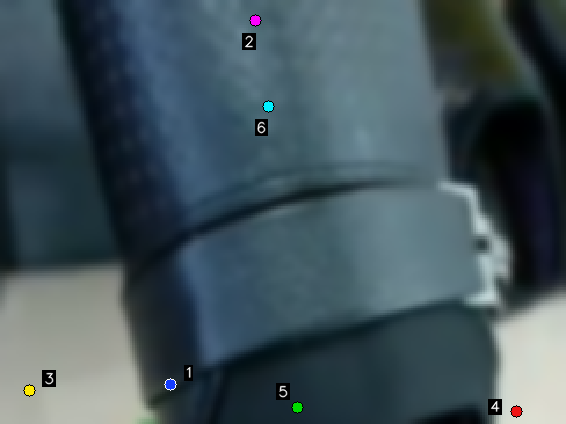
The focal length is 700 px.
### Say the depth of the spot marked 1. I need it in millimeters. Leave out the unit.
106

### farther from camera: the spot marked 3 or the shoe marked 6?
spot marked 3

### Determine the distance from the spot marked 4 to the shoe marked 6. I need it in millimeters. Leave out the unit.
417

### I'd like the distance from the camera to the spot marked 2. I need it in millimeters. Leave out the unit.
106

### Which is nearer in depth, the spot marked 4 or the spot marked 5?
spot marked 5

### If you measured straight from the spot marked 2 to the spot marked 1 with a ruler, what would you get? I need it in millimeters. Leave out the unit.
58

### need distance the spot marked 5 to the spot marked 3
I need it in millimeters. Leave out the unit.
303

